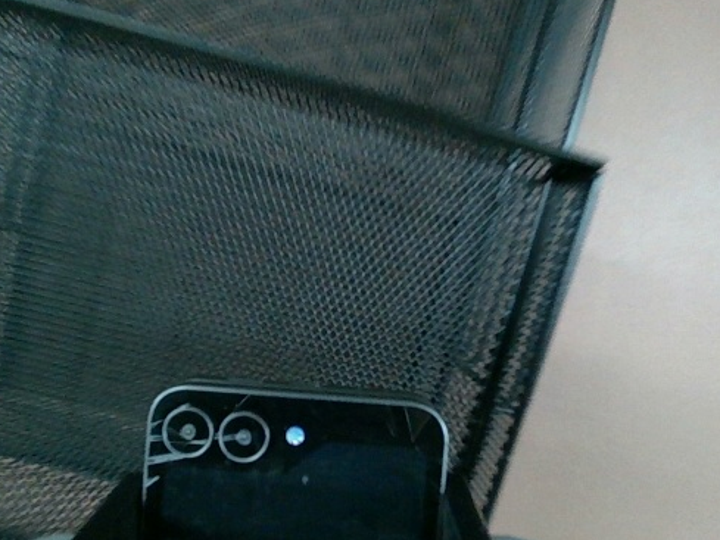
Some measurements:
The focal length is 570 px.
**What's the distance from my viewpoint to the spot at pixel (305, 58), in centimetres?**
roughly 31.4 centimeters

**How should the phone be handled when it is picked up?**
Hold it gently by its side edges and keep clear of the camera lenses.

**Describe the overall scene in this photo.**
A mesh holder with an upright divider fills most of the view, next to a plain pale surface on the right. At the bottom edge is the top part of a phone, with its rear cameras showing.

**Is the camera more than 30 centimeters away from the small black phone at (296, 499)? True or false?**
false

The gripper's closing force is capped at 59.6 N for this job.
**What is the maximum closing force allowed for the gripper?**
The gripper's closing force may not exceed 59.6 N.

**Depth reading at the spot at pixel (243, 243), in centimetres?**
roughly 32.2 centimeters

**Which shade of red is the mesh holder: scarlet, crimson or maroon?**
Black

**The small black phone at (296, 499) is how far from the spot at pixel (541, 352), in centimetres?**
roughly 10.3 centimeters

